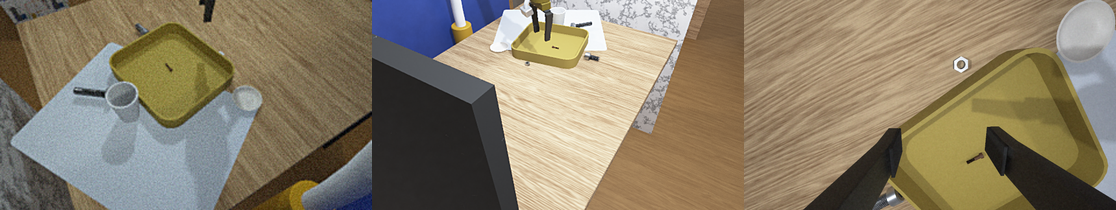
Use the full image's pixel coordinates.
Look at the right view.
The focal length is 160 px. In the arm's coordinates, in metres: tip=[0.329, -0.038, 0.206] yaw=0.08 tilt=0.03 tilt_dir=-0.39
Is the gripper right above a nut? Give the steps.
Nut: at (965, 65)
Going straight down, the gripper lands at: (933, 97)
Gap right in the image ≈ 0.044 m
Gap up in the image ≈ 0.047 m
Image right, in the arm's axes = (cos(yaw), sin(yaw)) = (cos(0.08), sin(0.08)) = (0.997, 0.080)
Image up, in the arm's axes = (-sin(yaw), cos(yaw)) = (-0.080, 0.997)
Move = gap right × image right + gap up × image up = 0.044 × (0.997, 0.080) + 0.047 × (-0.080, 0.997) = (0.040, 0.050) m
Target = tip + move = (0.329, -0.038) + (0.040, 0.050) = (0.369, 0.012) m
Length of the move = √(0.040² + 0.050²) = 0.064 m
Lined up (within 0.02 m)? 0.064 ≥ 0.02, so no
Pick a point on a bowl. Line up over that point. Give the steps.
Bowl: at (1086, 31)
Going straight down, the gripper lands at: (933, 97)
Gap right in the image ≈ 0.211 m
Gap up in the image ≈ 0.090 m
Image right, in the arm's axes = (cos(yaw), sin(yaw)) = (cos(0.08), sin(0.08)) = (0.997, 0.080)
Image up, in the arm's axes = (-sin(yaw), cos(yaw)) = (-0.080, 0.997)
Move = gap right × image right + gap up × image up = 0.211 × (0.997, 0.080) + 0.090 × (-0.080, 0.997) = (0.203, 0.107) m
Target = tip + move = (0.329, -0.038) + (0.203, 0.107) = (0.532, 0.069) m
Length of the move = √(0.203² + 0.107²) = 0.229 m
Lined up to begin with (within 0.02 m)? 0.229 ≥ 0.02, so no
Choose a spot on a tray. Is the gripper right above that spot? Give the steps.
Tray: at (1009, 104)
Going straight down, the gripper lands at: (933, 97)
Gap right in the image ≈ 0.117 m
Gap up in the image ≈ -0.013 m
Image right, in the arm's axes = (cos(yaw), sin(yaw)) = (cos(0.08), sin(0.08)) = (0.997, 0.080)
Image up, in the arm's axes = (-sin(yaw), cos(yaw)) = (-0.080, 0.997)
Move = gap right × image right + gap up × image up = 0.117 × (0.997, 0.080) + (-0.013) × (-0.080, 0.997) = (0.118, -0.004) m
Target = tip + move = (0.329, -0.038) + (0.118, -0.004) = (0.447, -0.042) m
Length of the move = √(0.118² + (-0.004)²) = 0.118 m
Lined up (within 0.02 m)? 0.118 ≥ 0.02, so no
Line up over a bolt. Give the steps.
Bolt: at (975, 158)
Going straight down, the gripper lands at: (933, 97)
Gap right in the image ≈ 0.069 m
Gap up in the image ≈ -0.105 m
Image right, in the arm's axes = (cos(yaw), sin(yaw)) = (cos(0.08), sin(0.08)) = (0.997, 0.080)
Image up, in the arm's axes = (-sin(yaw), cos(yaw)) = (-0.080, 0.997)
Move = gap right × image right + gap up × image up = 0.069 × (0.997, 0.080) + (-0.105) × (-0.080, 0.997) = (0.077, -0.099) m
Target = tip + move = (0.329, -0.038) + (0.077, -0.099) = (0.406, -0.137) m
Length of the move = √(0.077² + (-0.099)²) = 0.125 m
Lined up to begin with (within 0.02 m)? 0.125 ≥ 0.02, so no
